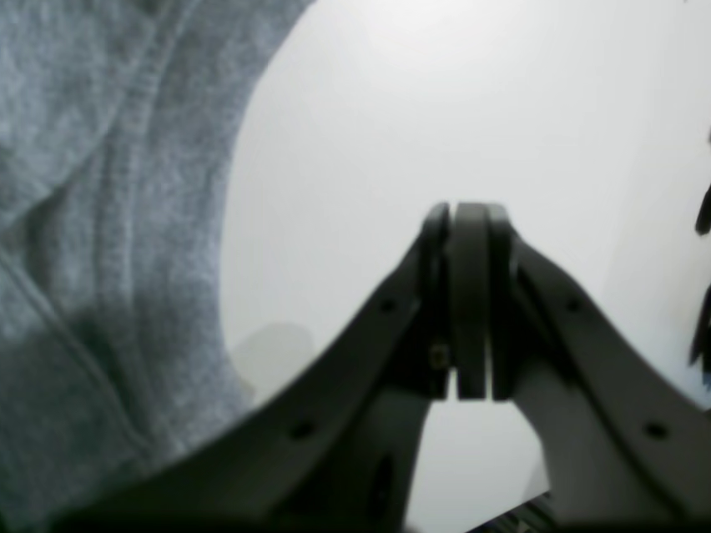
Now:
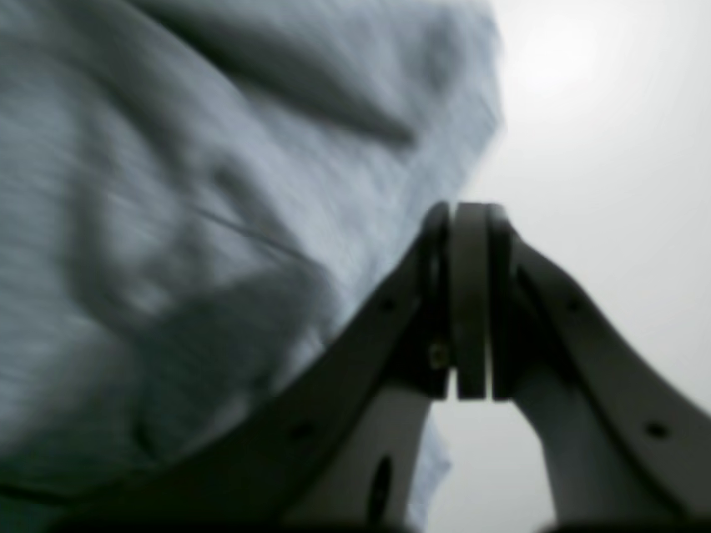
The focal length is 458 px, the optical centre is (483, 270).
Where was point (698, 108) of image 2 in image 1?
[546, 20]
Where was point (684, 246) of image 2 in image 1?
[526, 169]
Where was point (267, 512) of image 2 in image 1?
on the gripper
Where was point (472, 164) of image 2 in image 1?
[277, 39]
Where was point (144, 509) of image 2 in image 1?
on the gripper
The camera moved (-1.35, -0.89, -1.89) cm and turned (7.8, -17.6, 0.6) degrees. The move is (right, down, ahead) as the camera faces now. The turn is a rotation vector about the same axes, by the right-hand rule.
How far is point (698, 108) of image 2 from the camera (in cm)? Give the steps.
In image 1: (546, 20)
Lens distortion: small
Without the rotation = (546, 20) rotated by (-7.8, 17.6, -0.6) degrees = (689, 76)
Parallax in y = 76 - 108 = -32 px
Pixels from centre = 76 - 270 = -194 px
Depth = (focal length * move down - pixels from centre * move ahead) / parallax = (458 * (-0.89) - (-194) * (-1.89)) / (-32) = (-407.62 - 366.66) / (-32) = -774.28 / (-32) = 24.2 cm
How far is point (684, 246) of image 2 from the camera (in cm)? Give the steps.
In image 1: (526, 169)
Lens distortion: small
Without the rotation = (526, 169) rotated by (-7.8, 17.6, -0.6) degrees = (674, 227)
Parallax in y = 227 - 246 = -19 px
Pixels from centre = 227 - 270 = -43 px
Depth = (focal length * move down - pixels from centre * move ahead) / parallax = (458 * (-0.89) - (-43) * (-1.89)) / (-19) = (-407.62 - 81.27) / (-19) = -488.89 / (-19) = 25.7 cm
